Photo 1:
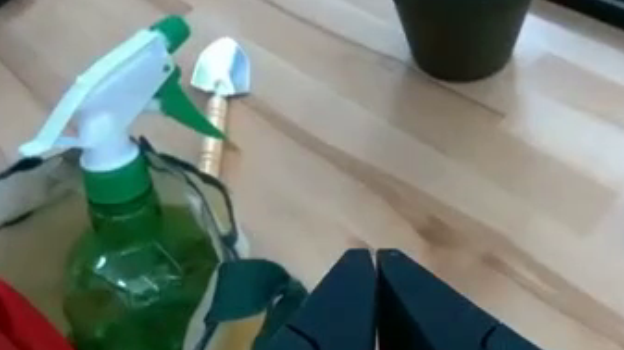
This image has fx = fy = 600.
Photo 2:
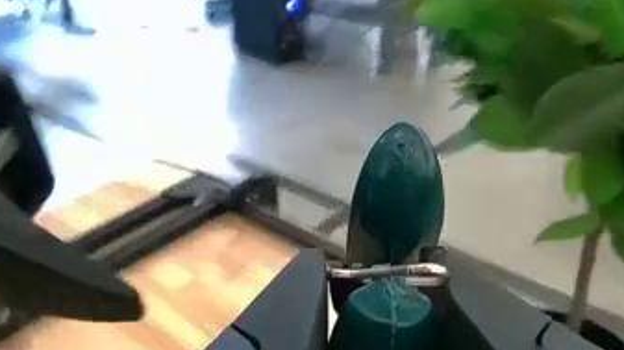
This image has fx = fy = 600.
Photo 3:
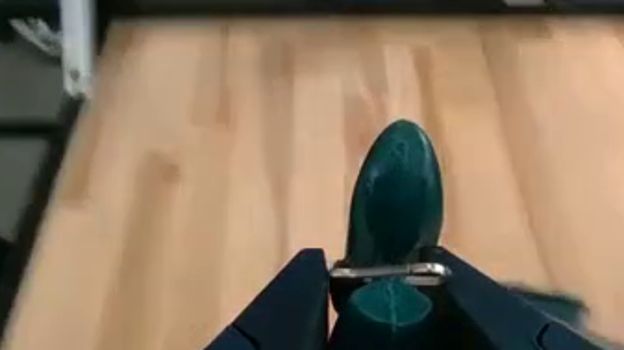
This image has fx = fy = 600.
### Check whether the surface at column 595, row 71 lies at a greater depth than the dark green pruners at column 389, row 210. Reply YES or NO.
YES

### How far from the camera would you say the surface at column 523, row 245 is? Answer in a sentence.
The depth of the surface at column 523, row 245 is 44.1 cm.

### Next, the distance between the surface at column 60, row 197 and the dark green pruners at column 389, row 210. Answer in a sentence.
The direct distance between the surface at column 60, row 197 and the dark green pruners at column 389, row 210 works out to 43.3 cm.

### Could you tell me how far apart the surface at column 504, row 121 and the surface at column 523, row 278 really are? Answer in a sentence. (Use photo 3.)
From the surface at column 504, row 121 to the surface at column 523, row 278 it is 15.7 cm.

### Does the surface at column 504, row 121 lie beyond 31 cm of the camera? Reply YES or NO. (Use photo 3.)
YES

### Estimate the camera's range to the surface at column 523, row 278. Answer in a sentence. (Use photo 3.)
From the lens, the surface at column 523, row 278 is about 42.4 cm away.

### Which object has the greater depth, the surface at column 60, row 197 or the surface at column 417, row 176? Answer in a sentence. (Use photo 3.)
Between the surface at column 417, row 176 and the surface at column 60, row 197, the one that lies farther from the camera is the surface at column 60, row 197.

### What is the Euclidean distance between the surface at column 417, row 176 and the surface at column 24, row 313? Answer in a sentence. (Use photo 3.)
Between the surface at column 417, row 176 and the surface at column 24, row 313, the distance is 39.2 cm.

